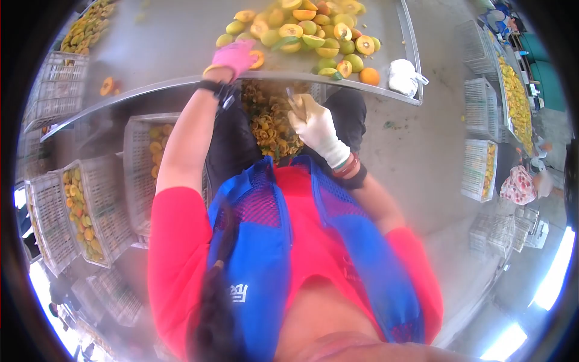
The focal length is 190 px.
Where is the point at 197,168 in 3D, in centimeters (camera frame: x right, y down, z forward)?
(-17.4, -2.9, 28.7)

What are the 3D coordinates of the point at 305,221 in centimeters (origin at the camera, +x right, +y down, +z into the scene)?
(1.2, 5.3, 27.3)

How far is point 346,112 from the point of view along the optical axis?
45.5 cm

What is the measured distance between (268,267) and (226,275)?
4.8 centimetres

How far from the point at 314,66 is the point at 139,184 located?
899 millimetres

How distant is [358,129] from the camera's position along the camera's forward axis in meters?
0.468

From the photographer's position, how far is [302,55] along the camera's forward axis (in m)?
0.467

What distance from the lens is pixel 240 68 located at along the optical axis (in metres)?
0.308

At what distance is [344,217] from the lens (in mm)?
276

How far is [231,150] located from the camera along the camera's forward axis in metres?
0.449

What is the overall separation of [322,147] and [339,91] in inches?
8.87

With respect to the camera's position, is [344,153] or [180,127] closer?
[180,127]

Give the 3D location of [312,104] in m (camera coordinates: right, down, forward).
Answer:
(0.028, -0.153, 0.328)

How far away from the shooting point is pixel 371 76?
48.7 centimetres

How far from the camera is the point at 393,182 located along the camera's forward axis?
1090 mm

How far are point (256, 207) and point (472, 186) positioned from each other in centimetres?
183.1

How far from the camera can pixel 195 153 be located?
0.915ft

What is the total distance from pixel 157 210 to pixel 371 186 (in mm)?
389

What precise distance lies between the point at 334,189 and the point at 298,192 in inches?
2.71
